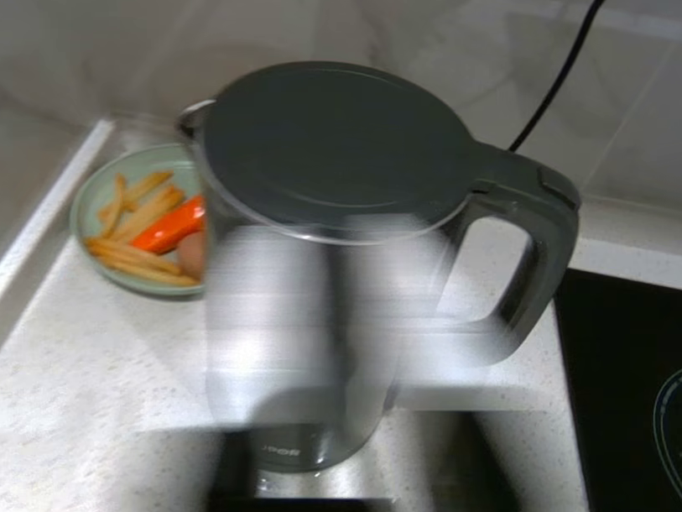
(1) Need depth of the flat grey lid at column 330, row 151 from the camera.
Solution: Roughly 10 in
(2) Compute the depth of the spot at pixel column 626, row 385 in camera coordinates.
Solution: Roughly 19 in
(3) Could you work out the distance between the spot at pixel column 566, row 133 and the flat grey lid at column 330, row 151?
Solution: Roughly 14 in
(4) Need depth of the spot at pixel column 577, row 410 from the camera.
Solution: Roughly 18 in
(5) Can you tell how far the spot at pixel column 99, row 206 is from the camera?
Solution: Roughly 20 in
(6) How far off is the spot at pixel column 445, row 66 from whoever took this picture?
Solution: Roughly 20 in
